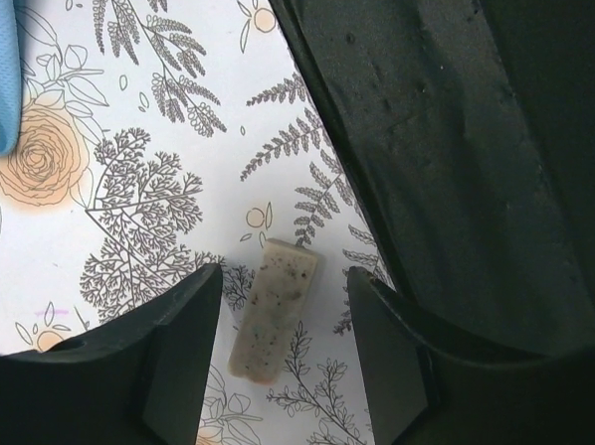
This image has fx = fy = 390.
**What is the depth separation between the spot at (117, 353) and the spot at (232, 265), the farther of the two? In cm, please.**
Approximately 8.7 centimetres

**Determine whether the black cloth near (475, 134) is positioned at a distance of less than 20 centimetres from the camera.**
Yes

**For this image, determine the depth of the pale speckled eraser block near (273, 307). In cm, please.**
Approximately 14.3 centimetres

